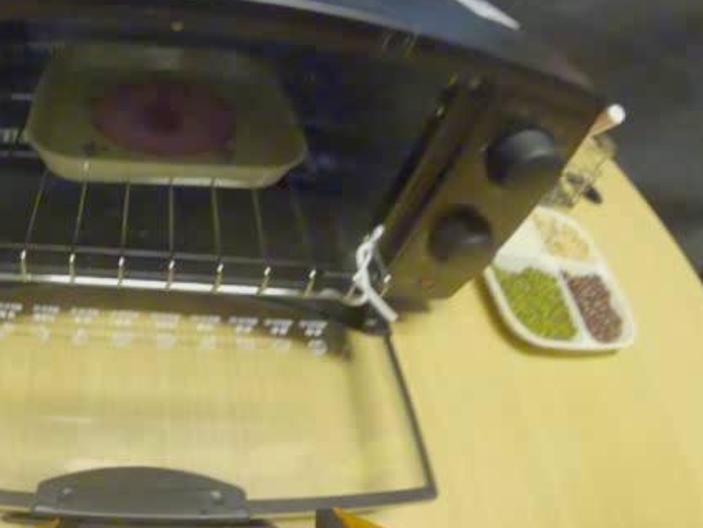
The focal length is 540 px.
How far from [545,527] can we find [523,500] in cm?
2.6

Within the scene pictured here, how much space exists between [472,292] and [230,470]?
0.223m

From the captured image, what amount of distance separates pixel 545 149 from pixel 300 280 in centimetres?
14.4

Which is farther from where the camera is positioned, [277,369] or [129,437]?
[277,369]

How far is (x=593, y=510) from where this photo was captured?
28.6cm

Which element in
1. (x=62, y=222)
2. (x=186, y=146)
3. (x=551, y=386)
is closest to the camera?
(x=62, y=222)

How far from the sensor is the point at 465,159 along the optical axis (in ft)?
0.793

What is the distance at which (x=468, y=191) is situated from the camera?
0.847 feet

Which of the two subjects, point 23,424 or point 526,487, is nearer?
point 23,424

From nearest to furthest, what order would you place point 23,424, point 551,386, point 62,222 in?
1. point 23,424
2. point 62,222
3. point 551,386

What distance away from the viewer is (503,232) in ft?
0.933

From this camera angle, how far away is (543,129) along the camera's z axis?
9.19 inches

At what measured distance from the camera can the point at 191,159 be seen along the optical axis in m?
0.283

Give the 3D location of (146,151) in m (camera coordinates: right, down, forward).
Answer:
(-0.112, -0.074, 0.276)

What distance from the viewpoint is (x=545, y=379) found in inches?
13.53

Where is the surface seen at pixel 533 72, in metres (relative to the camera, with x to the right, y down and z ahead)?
(0.084, -0.092, 0.208)

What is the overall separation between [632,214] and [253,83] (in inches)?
18.58

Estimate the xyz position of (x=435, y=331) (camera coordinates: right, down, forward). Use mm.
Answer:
(56, 48, 337)

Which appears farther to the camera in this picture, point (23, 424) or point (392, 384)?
point (392, 384)

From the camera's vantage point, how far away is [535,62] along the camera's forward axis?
0.706 feet

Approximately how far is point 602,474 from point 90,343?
34.0 centimetres

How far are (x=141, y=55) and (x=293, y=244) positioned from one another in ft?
0.666

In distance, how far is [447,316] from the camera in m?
0.350
